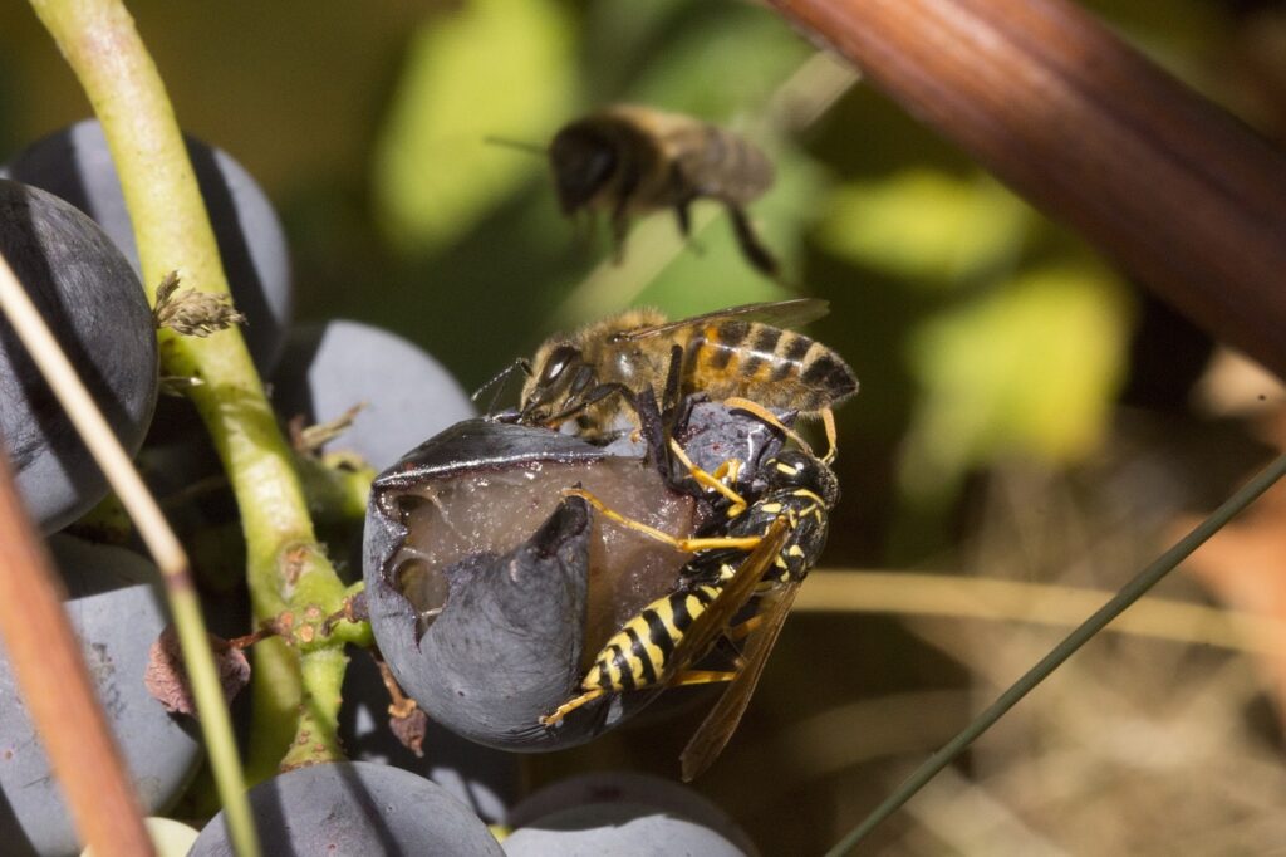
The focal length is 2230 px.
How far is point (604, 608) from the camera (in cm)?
8.8
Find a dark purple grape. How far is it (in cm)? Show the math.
Pixel: (521, 571)
Edge pixels: (402, 682), (710, 405)
Apparent size = sqrt((710 - 402)^2 + (682 - 405)^2) = 414 px
True size: about 1.6 cm
Distance = focal length * true size / apparent size = 2230 * 1.6 / 414 = 8.6 cm
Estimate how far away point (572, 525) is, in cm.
8.2
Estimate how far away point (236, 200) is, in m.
0.111
